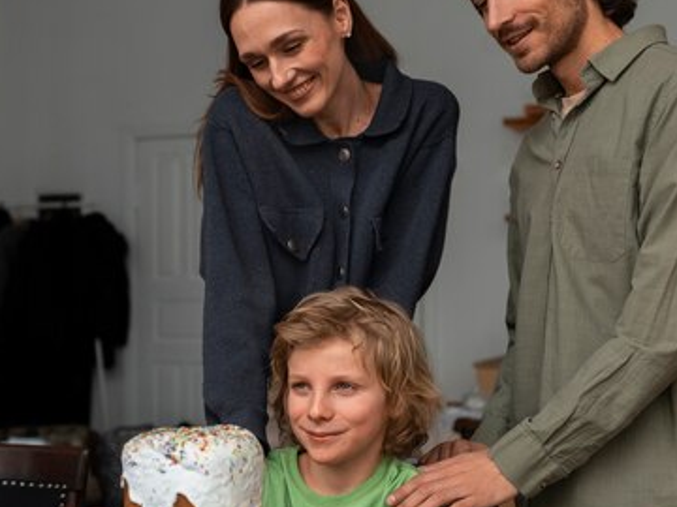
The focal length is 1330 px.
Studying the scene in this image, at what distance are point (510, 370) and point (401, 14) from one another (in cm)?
489

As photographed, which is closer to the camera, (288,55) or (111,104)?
(288,55)

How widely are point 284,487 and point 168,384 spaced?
553 cm

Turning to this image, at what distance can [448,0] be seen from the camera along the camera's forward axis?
659 cm

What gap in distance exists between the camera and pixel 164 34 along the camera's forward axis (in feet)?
23.8

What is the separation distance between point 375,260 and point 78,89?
570 cm

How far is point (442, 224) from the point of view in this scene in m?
2.08

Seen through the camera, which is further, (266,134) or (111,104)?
(111,104)

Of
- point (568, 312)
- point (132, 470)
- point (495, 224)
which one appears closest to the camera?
point (132, 470)

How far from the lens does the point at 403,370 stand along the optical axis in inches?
70.5

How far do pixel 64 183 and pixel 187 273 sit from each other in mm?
913

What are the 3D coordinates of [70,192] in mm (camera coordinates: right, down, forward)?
(-1497, -341, 7466)

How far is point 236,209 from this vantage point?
1997mm

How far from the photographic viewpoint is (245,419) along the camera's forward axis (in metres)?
1.89

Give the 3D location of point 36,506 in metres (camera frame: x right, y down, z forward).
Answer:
(-0.49, 0.41, 2.17)

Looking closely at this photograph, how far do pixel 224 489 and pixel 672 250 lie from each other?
0.62 meters

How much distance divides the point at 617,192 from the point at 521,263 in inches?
12.2

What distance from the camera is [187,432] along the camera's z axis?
1.51 metres

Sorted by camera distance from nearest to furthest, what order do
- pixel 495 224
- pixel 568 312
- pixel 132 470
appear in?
pixel 132 470
pixel 568 312
pixel 495 224

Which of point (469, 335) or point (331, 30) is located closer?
point (331, 30)

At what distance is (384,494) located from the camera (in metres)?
1.78

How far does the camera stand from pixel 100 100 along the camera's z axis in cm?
743

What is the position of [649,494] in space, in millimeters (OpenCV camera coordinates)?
(400, 311, 1709)
